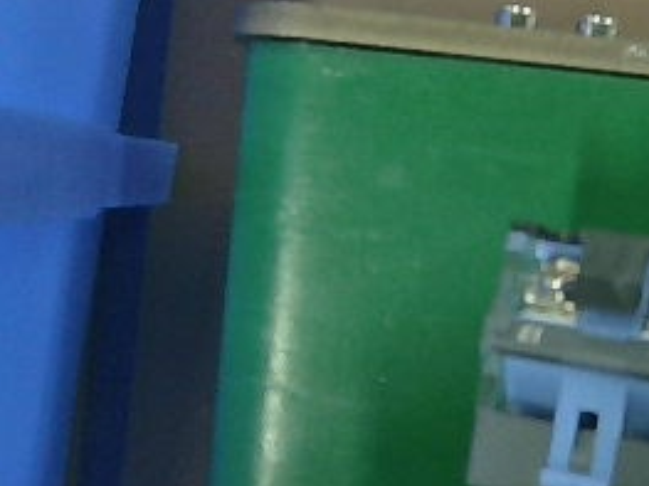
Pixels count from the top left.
A straight line from the surface at (33, 435) to the surface at (529, 442) would be 12.2 centimetres long.
Of the surface at (529, 442) and the surface at (75, 292), the one sitting further away is the surface at (75, 292).
Comparing the surface at (173, 102) with the surface at (600, 317), the nearer to the camera is the surface at (600, 317).
The surface at (178, 171) appears at a camera distance of 26.0 centimetres.
The nearer to the camera, of the surface at (586, 351) and the surface at (33, 435), is the surface at (586, 351).
